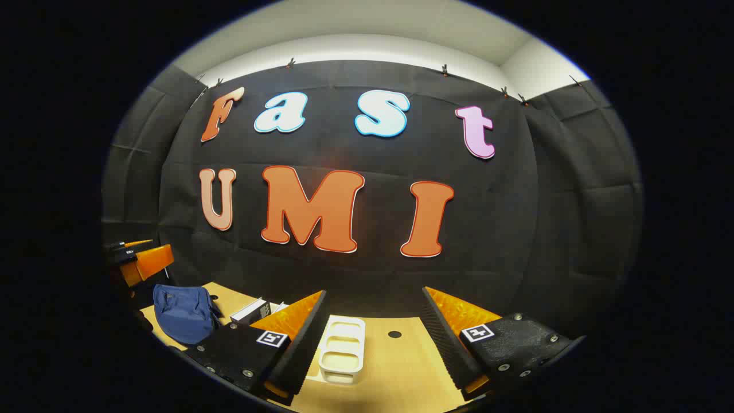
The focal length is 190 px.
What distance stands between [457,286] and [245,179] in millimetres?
957

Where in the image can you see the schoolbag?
(184, 312)

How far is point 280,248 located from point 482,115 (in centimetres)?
98.0

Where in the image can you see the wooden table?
[395,367]

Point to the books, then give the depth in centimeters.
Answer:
(252, 310), 34.6 centimeters

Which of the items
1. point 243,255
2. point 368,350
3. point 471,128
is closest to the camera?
point 368,350

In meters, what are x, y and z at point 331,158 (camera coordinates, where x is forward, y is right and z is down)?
(0.568, -0.121, -0.198)

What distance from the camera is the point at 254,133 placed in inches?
22.11

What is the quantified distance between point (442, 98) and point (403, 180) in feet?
1.370

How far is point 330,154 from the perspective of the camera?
56.7 centimetres

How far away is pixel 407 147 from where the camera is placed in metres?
0.559

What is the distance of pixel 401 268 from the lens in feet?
2.044

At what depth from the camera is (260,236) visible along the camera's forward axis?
0.610 m

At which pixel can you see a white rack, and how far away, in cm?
(342,349), 33.2 cm

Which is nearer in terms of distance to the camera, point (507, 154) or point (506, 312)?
point (507, 154)

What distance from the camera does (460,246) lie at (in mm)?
602

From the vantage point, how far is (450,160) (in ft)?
1.836

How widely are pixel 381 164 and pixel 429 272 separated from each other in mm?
462

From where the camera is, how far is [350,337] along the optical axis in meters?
0.380

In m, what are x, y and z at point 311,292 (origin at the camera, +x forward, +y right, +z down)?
(0.660, -0.233, 0.371)

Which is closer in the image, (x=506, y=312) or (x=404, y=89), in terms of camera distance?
(x=404, y=89)
